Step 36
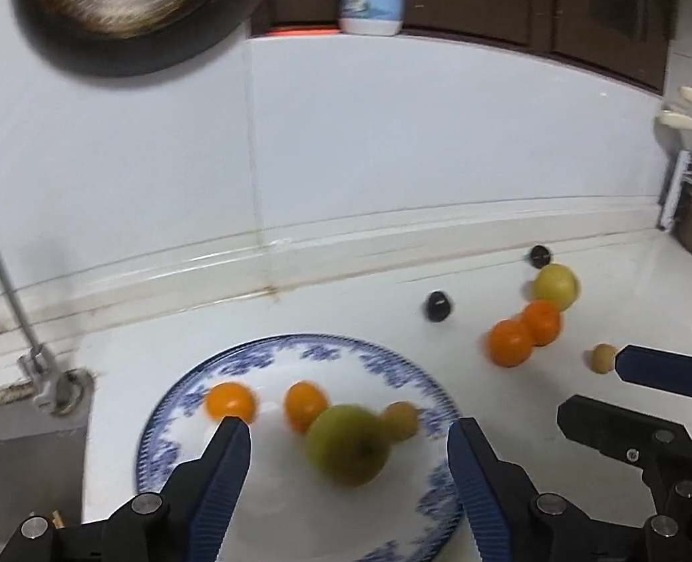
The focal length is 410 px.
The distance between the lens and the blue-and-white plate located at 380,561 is 17.8 cm.
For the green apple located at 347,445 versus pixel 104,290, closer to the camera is the green apple located at 347,445.
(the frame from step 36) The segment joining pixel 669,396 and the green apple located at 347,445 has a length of 30.3 cm.
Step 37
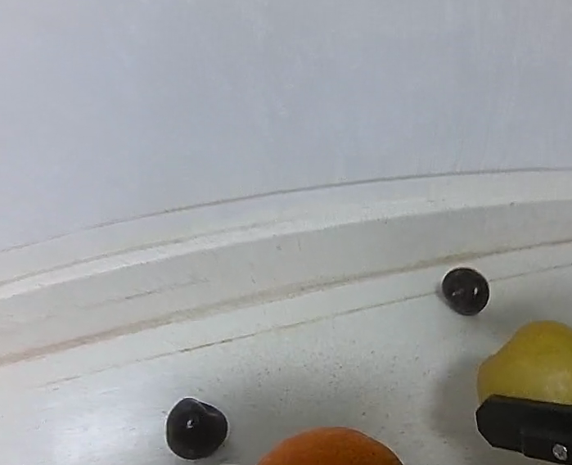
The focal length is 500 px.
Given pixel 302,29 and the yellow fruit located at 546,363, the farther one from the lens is pixel 302,29.
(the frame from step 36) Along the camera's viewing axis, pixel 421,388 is 28.5 cm out.
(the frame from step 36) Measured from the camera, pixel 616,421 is 11.0 cm away.
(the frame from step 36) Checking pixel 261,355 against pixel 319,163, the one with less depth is pixel 261,355.
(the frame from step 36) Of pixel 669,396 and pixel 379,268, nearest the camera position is pixel 669,396.
